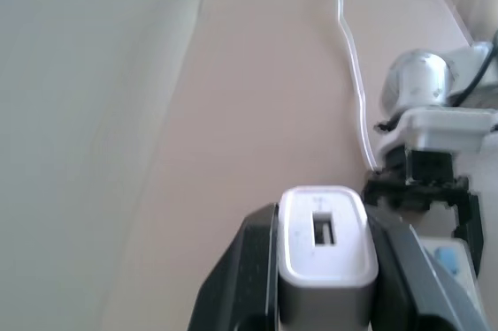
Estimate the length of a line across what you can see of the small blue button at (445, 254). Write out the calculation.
Real size: about 1.7 cm
Edge pixels: (438, 248), (458, 266)
Size in the image = sqrt((458 - 438)^2 + (266 - 248)^2) = 27 px
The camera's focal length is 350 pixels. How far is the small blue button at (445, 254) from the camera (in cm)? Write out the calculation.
Depth = focal length * real size / size in the image = 350 * 1.7 / 27 = 22.0 cm
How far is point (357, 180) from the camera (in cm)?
33.7
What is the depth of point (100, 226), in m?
0.31
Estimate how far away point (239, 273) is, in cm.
6.5
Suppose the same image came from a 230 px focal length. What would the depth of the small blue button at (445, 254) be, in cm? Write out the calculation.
Depth = focal length * real size / size in the image = 230 * 1.7 / 27 = 14.5 cm
